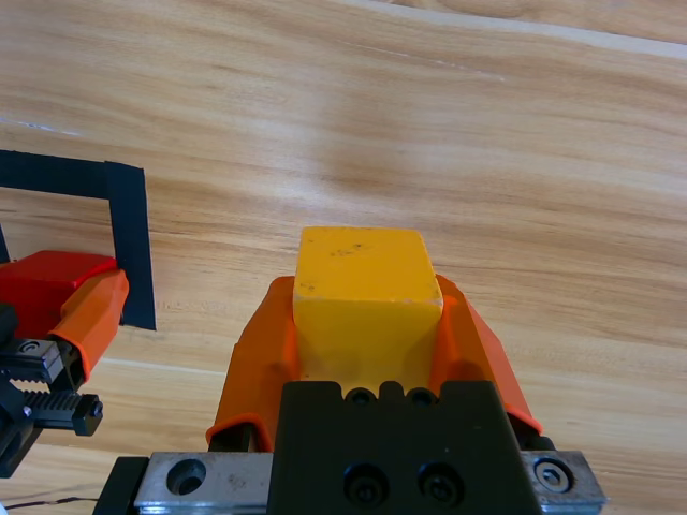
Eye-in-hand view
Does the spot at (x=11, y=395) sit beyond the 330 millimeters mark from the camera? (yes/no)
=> no
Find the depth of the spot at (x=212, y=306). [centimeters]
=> 25.1 centimeters
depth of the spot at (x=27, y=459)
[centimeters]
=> 31.8 centimeters
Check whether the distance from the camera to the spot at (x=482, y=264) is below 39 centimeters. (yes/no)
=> yes
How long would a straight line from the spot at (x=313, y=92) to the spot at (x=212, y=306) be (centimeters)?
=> 13.5 centimeters
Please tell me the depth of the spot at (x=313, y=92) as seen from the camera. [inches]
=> 7.7 inches
